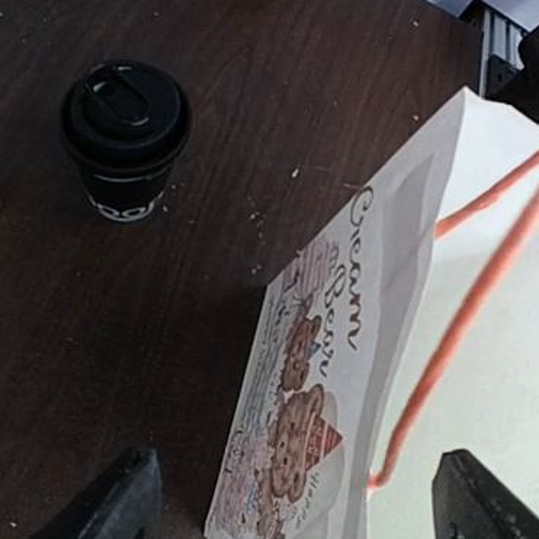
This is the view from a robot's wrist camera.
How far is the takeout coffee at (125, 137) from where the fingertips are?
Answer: 240 mm.
